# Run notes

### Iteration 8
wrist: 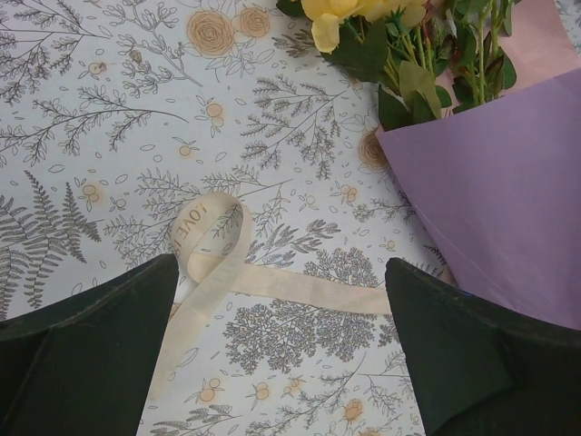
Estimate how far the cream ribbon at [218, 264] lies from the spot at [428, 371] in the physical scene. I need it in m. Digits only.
0.213
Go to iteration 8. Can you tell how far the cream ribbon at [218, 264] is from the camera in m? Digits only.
0.295

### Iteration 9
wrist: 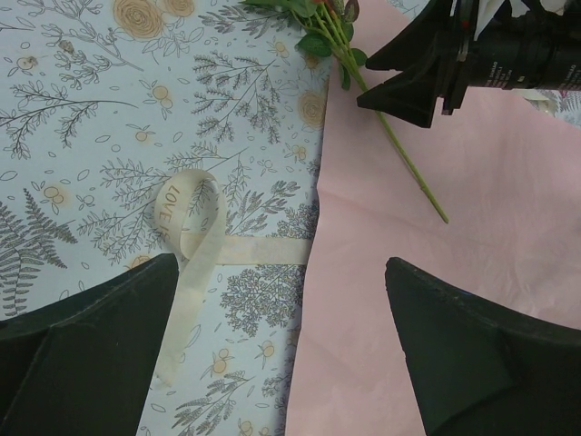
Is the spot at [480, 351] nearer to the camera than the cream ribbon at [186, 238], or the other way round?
spot at [480, 351]
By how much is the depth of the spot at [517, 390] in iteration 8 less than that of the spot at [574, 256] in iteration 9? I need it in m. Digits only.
0.532
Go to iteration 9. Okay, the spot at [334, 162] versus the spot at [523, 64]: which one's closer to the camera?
spot at [523, 64]
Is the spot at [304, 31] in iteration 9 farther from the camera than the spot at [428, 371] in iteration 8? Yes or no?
yes
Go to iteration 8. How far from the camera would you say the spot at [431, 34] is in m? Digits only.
0.329
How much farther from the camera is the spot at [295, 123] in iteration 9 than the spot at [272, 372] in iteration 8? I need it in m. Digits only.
0.053
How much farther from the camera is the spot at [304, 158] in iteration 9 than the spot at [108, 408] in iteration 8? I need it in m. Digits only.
0.273
